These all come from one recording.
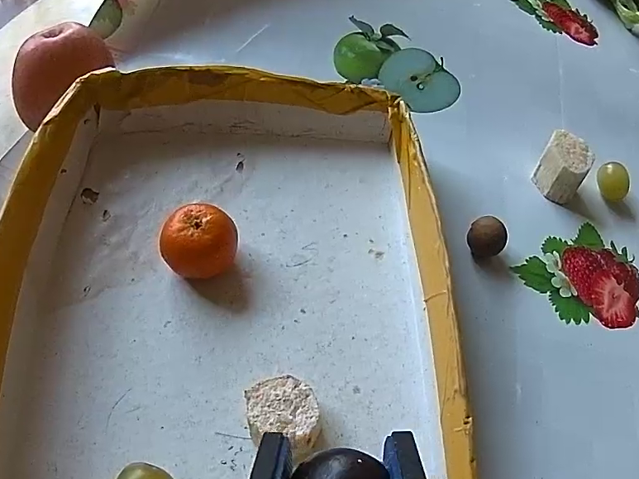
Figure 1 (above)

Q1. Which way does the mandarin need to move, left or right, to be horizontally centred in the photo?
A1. right

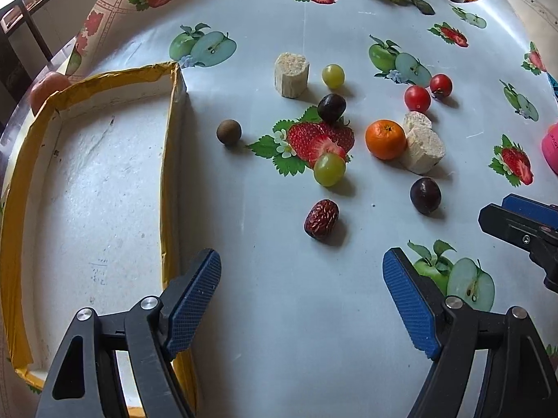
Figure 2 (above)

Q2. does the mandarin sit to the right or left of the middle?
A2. right

